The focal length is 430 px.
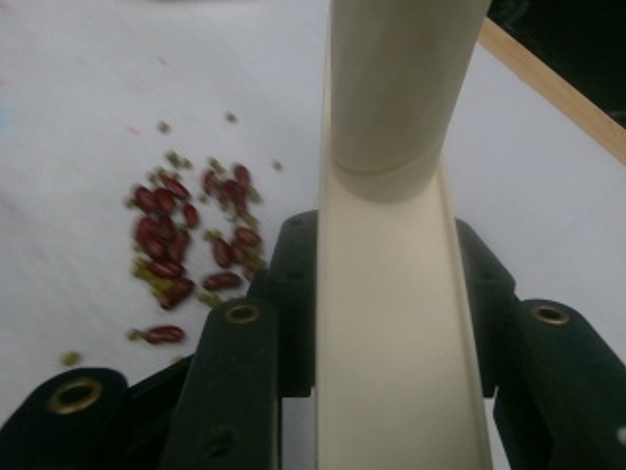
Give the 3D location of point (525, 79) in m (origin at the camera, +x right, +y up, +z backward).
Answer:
(0.186, 0.136, -0.360)

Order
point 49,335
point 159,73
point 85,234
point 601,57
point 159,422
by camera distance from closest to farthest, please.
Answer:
point 159,422, point 49,335, point 85,234, point 159,73, point 601,57

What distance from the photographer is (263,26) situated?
12.34 inches

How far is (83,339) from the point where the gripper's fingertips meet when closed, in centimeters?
12.1

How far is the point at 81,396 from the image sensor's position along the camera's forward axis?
0.206ft

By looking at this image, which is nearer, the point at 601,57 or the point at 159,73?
the point at 159,73

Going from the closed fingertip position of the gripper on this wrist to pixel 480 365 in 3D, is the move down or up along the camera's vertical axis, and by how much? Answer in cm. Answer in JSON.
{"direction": "down", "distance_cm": 1.7}

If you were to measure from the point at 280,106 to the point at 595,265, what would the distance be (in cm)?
22.0

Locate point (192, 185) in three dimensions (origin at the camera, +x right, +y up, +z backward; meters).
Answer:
(-0.060, 0.025, -0.218)

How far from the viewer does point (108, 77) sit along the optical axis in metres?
0.248

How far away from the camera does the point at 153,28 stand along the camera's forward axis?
282mm

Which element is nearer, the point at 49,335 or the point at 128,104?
the point at 49,335

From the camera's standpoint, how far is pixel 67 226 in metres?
0.191

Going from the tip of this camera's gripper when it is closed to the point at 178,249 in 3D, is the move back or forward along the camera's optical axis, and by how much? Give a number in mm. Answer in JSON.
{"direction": "forward", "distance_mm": 84}

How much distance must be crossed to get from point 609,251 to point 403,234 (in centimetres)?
24.8

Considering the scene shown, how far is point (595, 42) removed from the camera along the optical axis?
145.4 cm

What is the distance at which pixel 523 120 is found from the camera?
0.325 m

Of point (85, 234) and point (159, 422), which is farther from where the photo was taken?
point (85, 234)

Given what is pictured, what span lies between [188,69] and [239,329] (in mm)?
240

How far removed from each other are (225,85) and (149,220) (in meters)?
0.111

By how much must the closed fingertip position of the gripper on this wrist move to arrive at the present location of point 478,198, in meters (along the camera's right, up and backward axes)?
(0.089, 0.029, -0.151)

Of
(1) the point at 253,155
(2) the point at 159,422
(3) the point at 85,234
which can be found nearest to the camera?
(2) the point at 159,422

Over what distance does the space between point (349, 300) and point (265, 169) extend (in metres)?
0.167

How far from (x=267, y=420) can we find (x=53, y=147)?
0.211 metres

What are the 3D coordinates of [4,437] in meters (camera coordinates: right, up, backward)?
(-0.038, -0.025, -0.054)

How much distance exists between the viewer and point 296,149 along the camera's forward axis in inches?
9.81

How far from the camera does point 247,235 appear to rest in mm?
209
